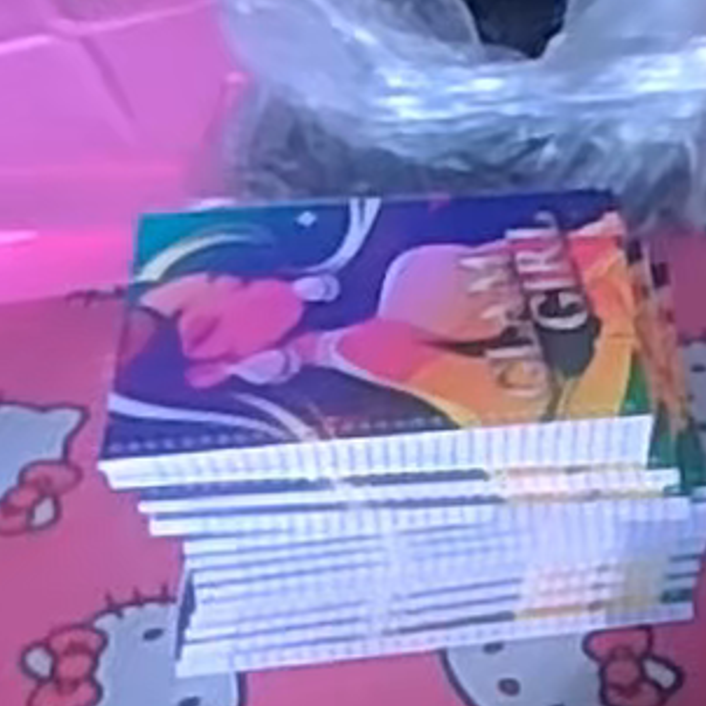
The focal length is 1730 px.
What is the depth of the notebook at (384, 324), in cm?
67.0
